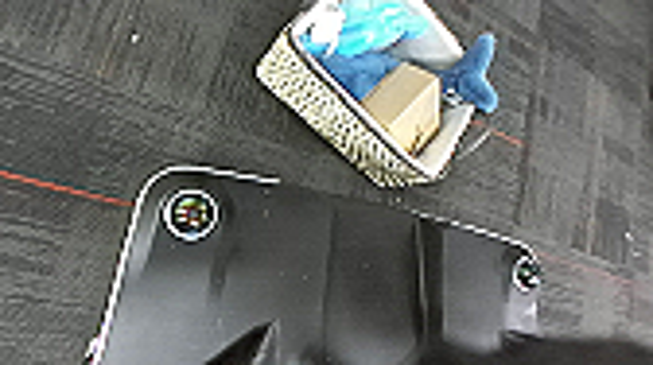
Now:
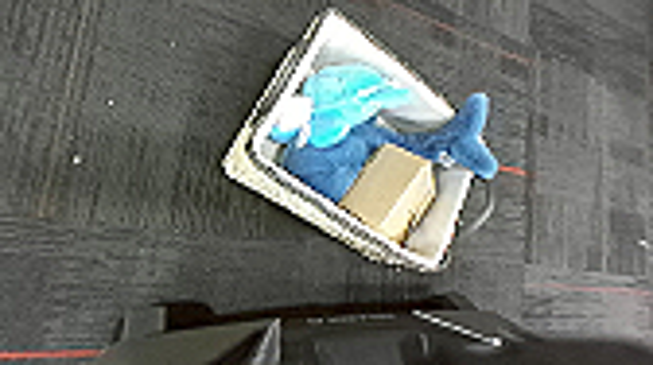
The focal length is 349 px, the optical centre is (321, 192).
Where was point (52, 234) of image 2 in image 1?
[105, 94]
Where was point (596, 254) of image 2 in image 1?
[581, 234]
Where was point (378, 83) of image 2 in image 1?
[403, 7]
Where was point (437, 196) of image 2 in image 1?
[440, 128]
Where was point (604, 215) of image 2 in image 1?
[592, 201]
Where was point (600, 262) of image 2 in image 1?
[585, 242]
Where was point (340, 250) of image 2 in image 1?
[348, 171]
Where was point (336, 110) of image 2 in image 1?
[363, 25]
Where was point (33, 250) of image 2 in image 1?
[86, 103]
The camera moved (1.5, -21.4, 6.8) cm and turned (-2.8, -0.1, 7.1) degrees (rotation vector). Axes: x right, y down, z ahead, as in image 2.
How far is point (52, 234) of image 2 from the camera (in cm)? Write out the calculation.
Same point in image 1: (105, 94)
Lens distortion: small
With the camera's turn undone = (105, 94) rotated by (2.8, 0.1, -7.1) degrees = (91, 103)
Disparity in y = 103 - 234 = -131 px
Pixels from centre = 103 - 192 = -89 px
Depth = (focal length · move down - pixels from centre · move ahead) / disparity = (349 · (-21.4) - (-89) · 6.8) / (-131) = (-7468.6 - (-605.2)) / (-131) = -6863.4 / (-131) = 52.4 cm
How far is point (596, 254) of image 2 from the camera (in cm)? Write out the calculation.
Same point in image 1: (581, 234)
Lens distortion: small
With the camera's turn undone = (581, 234) rotated by (2.8, 0.1, -7.1) degrees = (583, 184)
Disparity in y = 184 - 254 = -70 px
Pixels from centre = 184 - 192 = -8 px
Depth = (focal length · move down - pixels from centre · move ahead) / disparity = (349 · (-21.4) - (-8) · 6.8) / (-70) = (-7468.6 - (-54.4)) / (-70) = -7414.2 / (-70) = 105.9 cm
